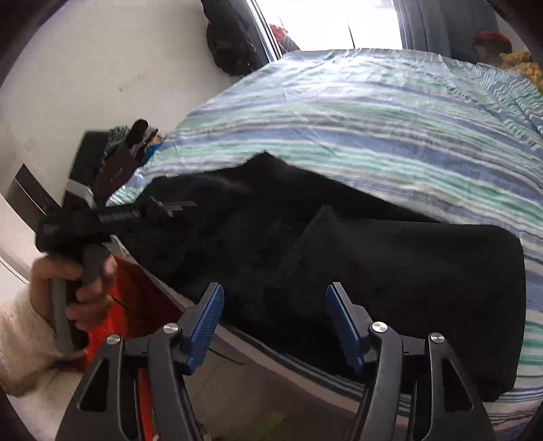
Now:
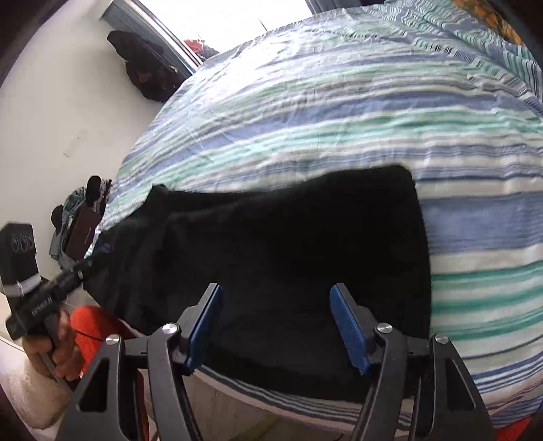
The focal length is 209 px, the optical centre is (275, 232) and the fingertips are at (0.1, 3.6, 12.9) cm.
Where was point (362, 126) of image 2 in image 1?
[479, 190]
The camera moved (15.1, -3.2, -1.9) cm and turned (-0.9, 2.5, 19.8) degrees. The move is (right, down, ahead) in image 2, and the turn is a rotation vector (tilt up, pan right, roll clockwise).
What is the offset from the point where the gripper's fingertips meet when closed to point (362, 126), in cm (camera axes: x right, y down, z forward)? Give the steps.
Same point in image 1: (479, 190)
Lens distortion: too large to triangulate
Estimated depth ≈ 21.7 cm
Right of the camera ≈ 10.8 cm
Down from the camera ≈ -13.1 cm
From the fingertips = (right, down, depth) − fingertips = (10.8, -13.1, 21.7) − (0.1, 3.6, 12.9) = (10.7, -16.7, 8.8) cm
Between the fingers? no
